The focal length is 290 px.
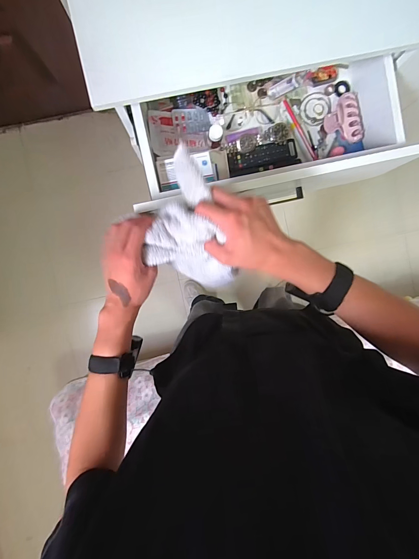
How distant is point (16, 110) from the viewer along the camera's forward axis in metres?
1.324

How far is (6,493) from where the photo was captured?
61.80 inches

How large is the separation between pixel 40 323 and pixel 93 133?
1062 mm

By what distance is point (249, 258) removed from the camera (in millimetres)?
374

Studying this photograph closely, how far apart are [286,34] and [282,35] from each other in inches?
0.65

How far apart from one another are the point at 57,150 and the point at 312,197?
1.384 meters

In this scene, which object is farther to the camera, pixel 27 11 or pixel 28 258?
pixel 28 258

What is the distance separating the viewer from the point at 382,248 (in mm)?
1593

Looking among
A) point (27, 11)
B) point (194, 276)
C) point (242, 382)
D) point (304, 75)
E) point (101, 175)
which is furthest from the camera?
point (101, 175)

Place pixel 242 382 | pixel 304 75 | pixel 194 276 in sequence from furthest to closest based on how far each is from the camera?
pixel 304 75
pixel 194 276
pixel 242 382

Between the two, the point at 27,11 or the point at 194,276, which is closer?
the point at 194,276

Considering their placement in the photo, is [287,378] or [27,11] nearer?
[287,378]

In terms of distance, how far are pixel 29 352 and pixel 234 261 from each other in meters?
1.564

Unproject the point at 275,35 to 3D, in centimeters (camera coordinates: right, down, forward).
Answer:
(24.4, -90.9, 107.9)

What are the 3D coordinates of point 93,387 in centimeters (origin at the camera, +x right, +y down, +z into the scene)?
(-16.5, 15.3, 41.2)

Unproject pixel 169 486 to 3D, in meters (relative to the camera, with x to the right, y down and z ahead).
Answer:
(-0.038, 0.197, 0.276)

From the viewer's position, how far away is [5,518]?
155.2 centimetres

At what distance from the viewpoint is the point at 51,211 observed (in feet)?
5.117

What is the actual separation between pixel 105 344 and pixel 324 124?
64.8 centimetres

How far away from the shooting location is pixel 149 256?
16.65 inches

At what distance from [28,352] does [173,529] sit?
1575mm

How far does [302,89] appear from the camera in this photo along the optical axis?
2.135ft

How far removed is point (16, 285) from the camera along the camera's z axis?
148.3 cm
